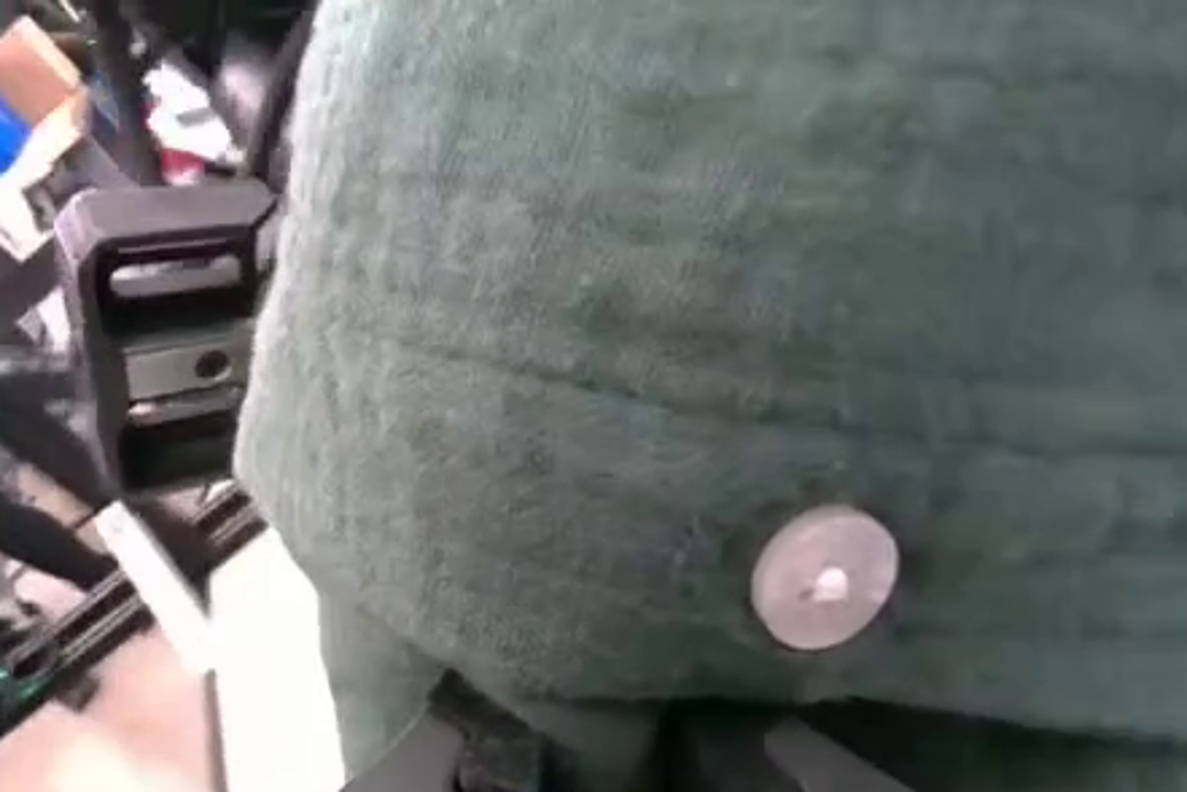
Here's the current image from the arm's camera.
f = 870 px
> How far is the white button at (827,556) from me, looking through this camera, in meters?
0.074 meters
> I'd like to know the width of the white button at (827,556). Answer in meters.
0.013 meters
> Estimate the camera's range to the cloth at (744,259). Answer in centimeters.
7.0 centimeters
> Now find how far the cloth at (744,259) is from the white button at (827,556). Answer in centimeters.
2.6 centimeters
